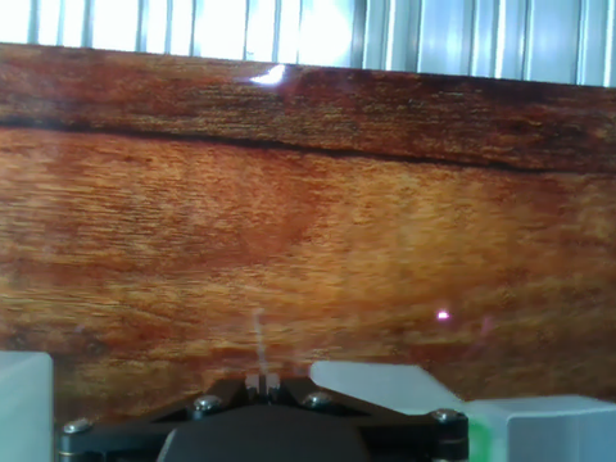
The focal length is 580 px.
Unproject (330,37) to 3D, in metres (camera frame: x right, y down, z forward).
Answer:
(0.016, -0.142, 0.428)

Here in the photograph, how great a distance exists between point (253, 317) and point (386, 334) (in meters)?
0.098

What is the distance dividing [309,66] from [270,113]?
0.149 feet

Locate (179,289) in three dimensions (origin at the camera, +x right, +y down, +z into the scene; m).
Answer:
(-0.095, 0.043, 0.421)

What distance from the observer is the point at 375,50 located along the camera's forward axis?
42.9 centimetres

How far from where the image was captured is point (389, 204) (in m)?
0.428

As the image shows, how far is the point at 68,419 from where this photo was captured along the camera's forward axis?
417 mm

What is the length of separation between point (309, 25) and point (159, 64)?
0.375ft

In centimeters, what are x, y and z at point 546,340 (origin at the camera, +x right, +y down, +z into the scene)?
(17.2, 7.9, 43.4)

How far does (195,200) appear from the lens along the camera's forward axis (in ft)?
1.382

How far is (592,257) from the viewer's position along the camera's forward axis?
0.435 metres

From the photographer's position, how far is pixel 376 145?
42.7 cm

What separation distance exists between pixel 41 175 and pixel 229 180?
0.137 meters

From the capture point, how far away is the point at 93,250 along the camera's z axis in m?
0.417

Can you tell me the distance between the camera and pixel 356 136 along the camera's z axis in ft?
1.400

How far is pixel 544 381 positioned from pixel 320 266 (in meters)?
0.182

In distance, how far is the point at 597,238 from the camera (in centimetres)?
43.5

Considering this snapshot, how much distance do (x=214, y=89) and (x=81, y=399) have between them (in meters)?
0.247
